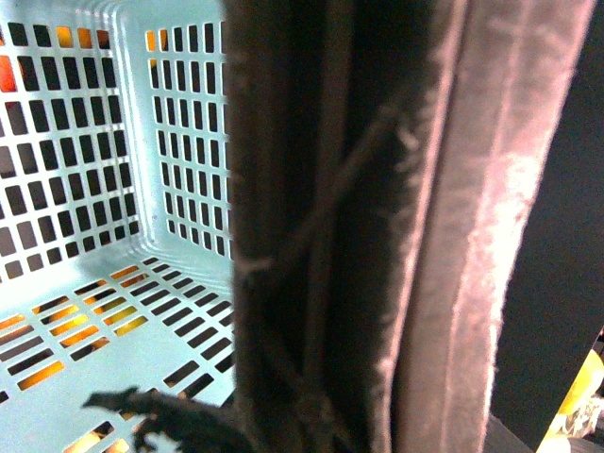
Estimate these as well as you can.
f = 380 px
the spot at pixel 75,222 observed depth (centimeters) = 30.3
lens-to-spot at pixel 154,185 distance (centimeters) = 33.6
foreground pick, the spot at pixel 28,22 vs the spot at pixel 88,75 = spot at pixel 28,22
the spot at pixel 203,124 depth from viewpoint (centimeters) = 28.9
depth reading for the spot at pixel 21,309 (centimeters) = 28.2
